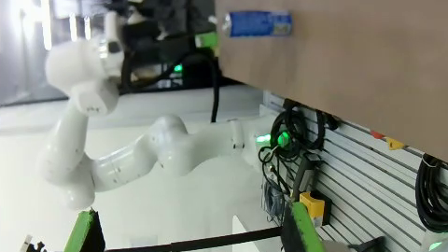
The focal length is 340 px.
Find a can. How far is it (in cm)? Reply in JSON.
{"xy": [257, 23], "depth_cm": 60.7}
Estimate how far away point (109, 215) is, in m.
1.903
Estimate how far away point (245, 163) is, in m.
1.894
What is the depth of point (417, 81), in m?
0.328
